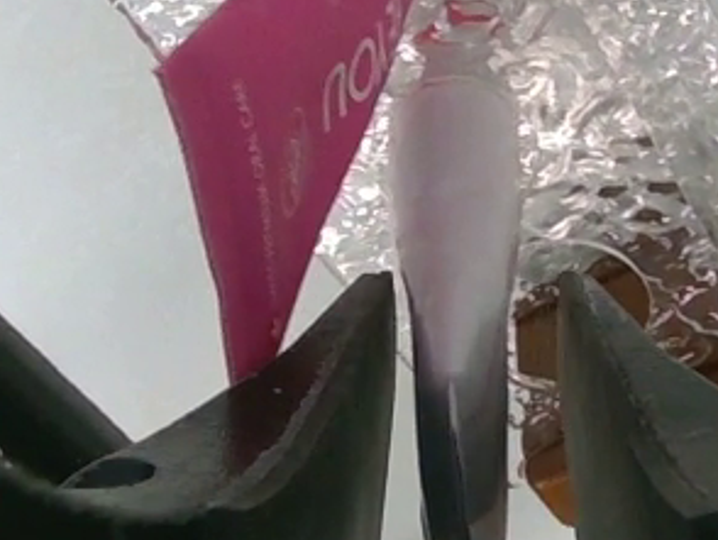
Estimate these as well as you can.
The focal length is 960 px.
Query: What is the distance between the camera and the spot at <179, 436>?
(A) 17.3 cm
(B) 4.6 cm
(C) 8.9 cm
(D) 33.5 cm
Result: C
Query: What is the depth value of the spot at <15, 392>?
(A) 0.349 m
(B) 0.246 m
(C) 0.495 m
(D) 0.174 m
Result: A
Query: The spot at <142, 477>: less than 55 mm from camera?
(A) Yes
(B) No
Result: B
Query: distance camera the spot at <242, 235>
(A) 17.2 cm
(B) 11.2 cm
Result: B
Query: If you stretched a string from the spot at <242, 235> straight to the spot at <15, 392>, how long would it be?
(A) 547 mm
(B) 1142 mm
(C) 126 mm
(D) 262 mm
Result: D
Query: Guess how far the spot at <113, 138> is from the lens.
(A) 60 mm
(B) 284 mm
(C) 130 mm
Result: B
